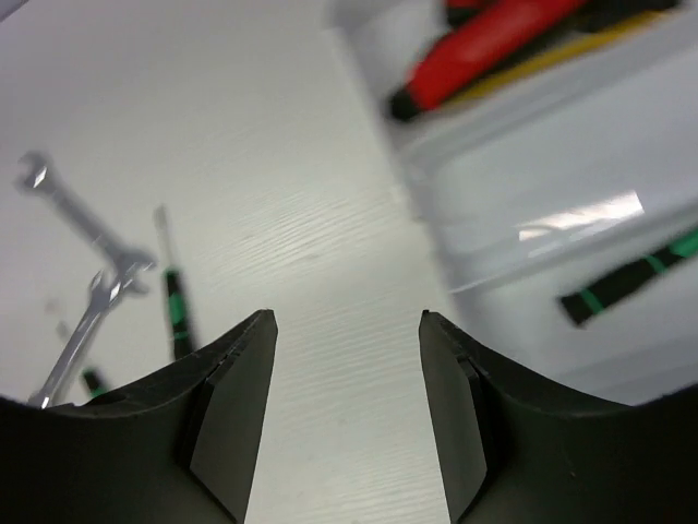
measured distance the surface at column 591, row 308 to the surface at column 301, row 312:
18 cm.
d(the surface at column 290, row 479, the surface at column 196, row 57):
31 cm.
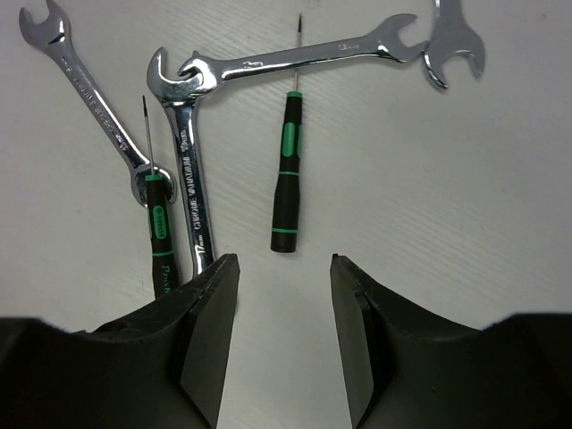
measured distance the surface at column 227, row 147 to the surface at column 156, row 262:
8 cm.
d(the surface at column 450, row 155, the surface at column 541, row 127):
6 cm.
